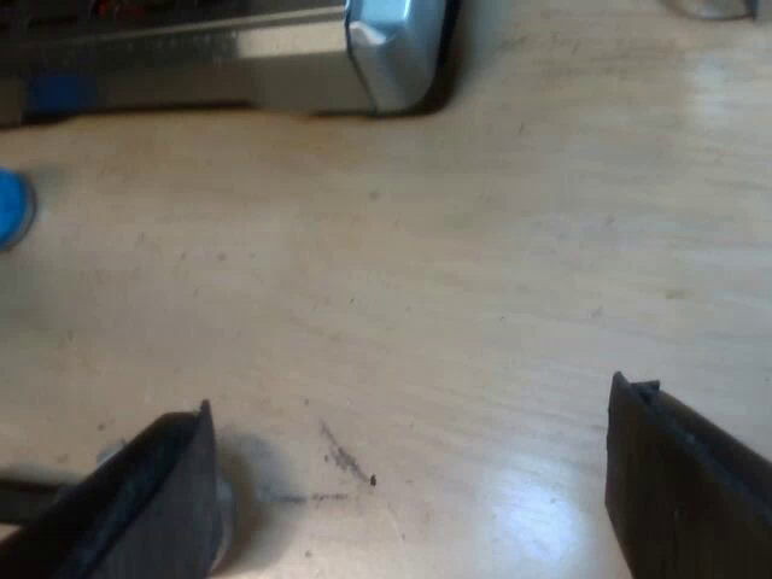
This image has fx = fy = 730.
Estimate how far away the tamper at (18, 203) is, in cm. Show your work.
Physical size ≈ 3.9 cm
Endpoints: (18, 173), (18, 241)
Apparent size = 241 - 173 = 68 px
Distance = focal length · physical size / apparent size = 730 · 3.9 / 68 = 41.9 cm
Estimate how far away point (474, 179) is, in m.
0.32
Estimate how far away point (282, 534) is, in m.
0.31
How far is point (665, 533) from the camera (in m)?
0.09
